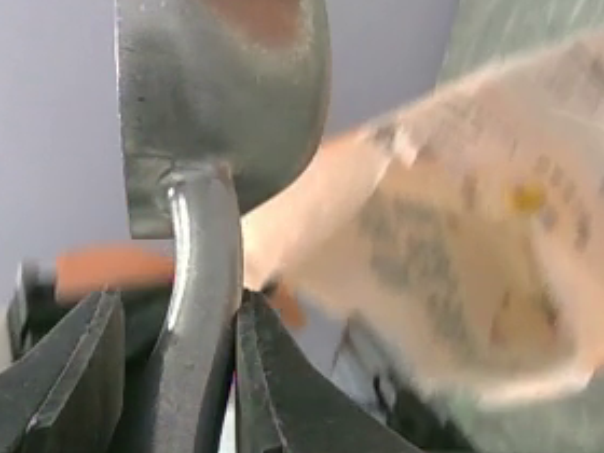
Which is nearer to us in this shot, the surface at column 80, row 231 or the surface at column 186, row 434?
surface at column 186, row 434
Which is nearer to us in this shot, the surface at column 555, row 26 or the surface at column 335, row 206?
surface at column 335, row 206
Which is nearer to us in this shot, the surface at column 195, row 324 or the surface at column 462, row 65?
surface at column 195, row 324
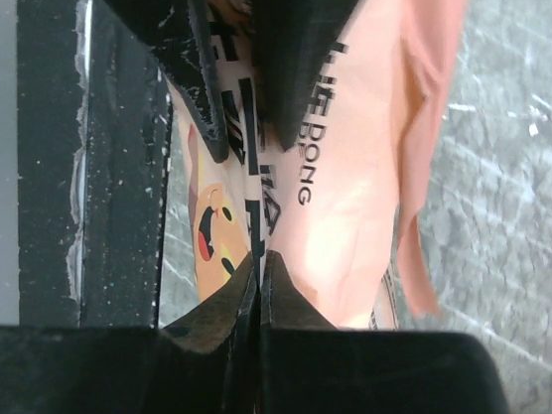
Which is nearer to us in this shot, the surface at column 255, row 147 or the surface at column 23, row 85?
surface at column 255, row 147
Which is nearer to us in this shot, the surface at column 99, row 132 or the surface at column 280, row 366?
surface at column 280, row 366
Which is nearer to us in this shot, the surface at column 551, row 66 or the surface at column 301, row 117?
surface at column 301, row 117
